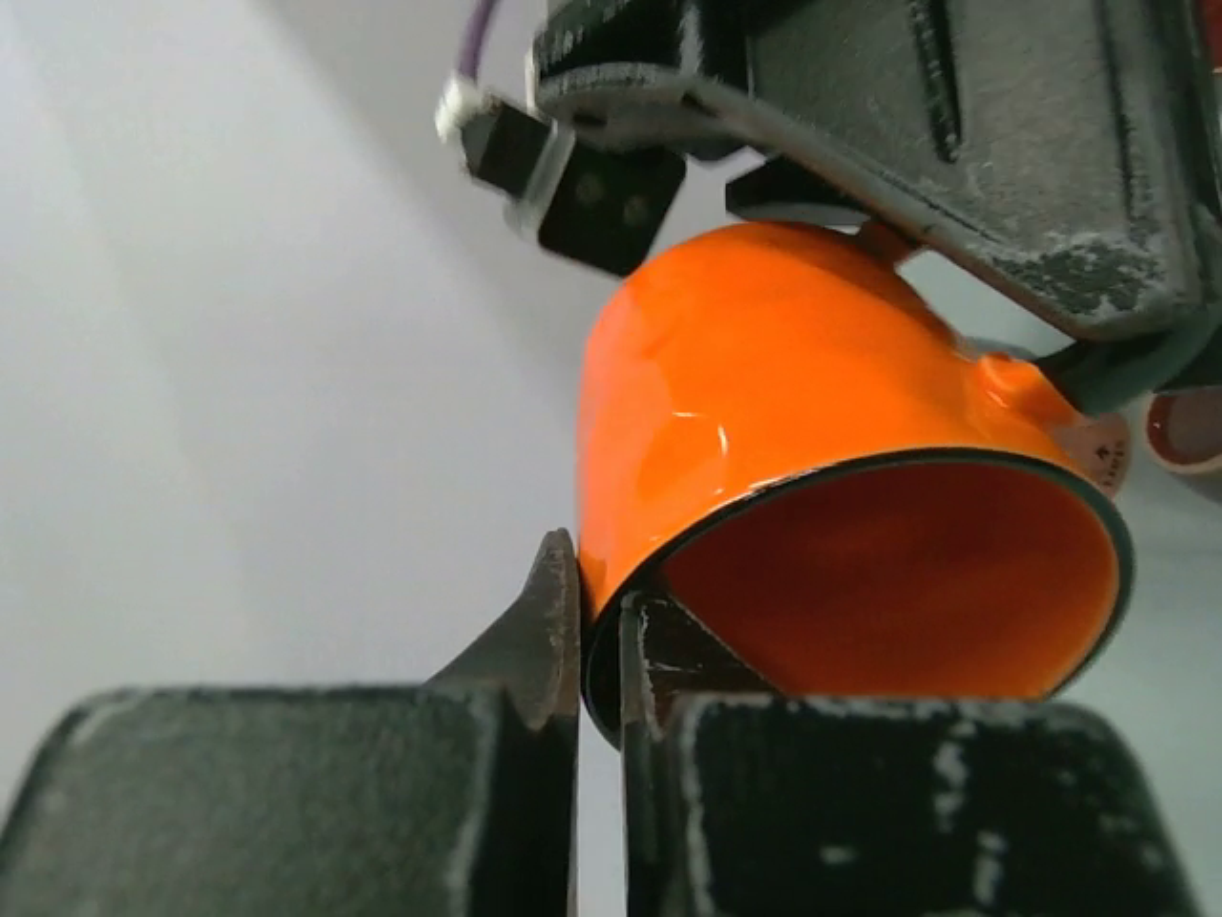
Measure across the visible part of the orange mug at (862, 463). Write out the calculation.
Physical size ≈ 7.6 cm
Edges: (578, 491), (1057, 444)
Size in pixels = √((1057 - 578)² + (491 - 444)²) = 481 px
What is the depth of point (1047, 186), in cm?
9.6
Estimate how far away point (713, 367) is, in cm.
12.1
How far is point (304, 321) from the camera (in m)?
0.577
